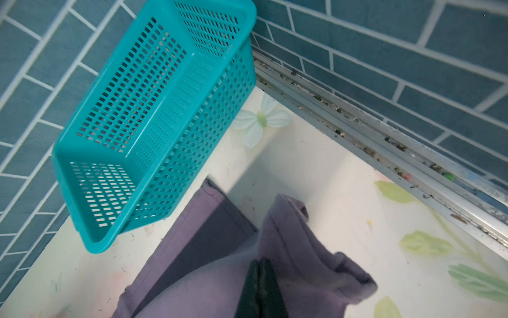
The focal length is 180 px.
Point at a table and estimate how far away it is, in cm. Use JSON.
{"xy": [316, 170], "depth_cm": 24.6}
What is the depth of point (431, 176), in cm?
22.4
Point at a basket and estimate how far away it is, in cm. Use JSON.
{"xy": [90, 236], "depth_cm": 22.6}
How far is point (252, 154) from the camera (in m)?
0.289
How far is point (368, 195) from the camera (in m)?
0.217
